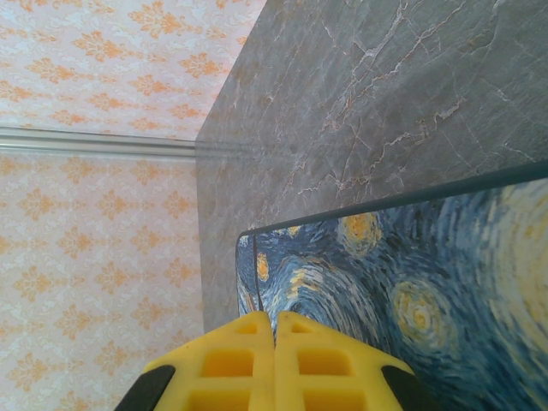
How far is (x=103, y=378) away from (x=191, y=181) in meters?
0.40

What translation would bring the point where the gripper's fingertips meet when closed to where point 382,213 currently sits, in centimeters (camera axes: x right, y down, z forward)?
(2.9, -3.2, 0.1)

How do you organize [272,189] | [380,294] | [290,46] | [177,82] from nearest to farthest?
[380,294], [290,46], [272,189], [177,82]

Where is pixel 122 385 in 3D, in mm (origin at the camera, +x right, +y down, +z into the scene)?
(-280, 332, 601)

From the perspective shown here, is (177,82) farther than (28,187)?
No

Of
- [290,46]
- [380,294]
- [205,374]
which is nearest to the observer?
[205,374]

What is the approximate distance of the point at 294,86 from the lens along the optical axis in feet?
0.92

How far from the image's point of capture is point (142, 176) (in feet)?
2.27

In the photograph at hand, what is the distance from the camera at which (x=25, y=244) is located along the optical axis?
0.59m

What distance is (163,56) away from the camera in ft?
1.43

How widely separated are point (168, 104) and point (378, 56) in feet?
1.48

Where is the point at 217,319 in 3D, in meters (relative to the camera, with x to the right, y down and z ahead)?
(-0.092, 0.181, 0.516)

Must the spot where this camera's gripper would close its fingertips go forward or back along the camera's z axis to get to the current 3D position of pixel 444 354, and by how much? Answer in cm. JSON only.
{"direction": "back", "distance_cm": 1.9}

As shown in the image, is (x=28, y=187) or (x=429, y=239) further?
(x=28, y=187)

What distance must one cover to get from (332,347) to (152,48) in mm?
447

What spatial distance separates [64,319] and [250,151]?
0.48 m

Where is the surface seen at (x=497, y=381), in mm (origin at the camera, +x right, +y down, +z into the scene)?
(42, 35, 64)

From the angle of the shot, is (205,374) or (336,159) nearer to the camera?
(205,374)

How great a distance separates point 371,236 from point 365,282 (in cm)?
1.4

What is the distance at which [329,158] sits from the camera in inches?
9.22

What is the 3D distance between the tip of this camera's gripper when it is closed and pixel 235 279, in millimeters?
351

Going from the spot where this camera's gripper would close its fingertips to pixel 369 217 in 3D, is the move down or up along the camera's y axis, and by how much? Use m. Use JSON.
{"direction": "up", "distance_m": 0.031}

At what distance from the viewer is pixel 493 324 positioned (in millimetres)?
64

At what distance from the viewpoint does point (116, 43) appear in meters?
0.41

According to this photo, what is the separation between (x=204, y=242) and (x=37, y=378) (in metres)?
0.35

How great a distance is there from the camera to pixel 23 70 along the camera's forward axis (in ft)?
1.45

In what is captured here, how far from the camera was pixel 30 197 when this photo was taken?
1.985 ft
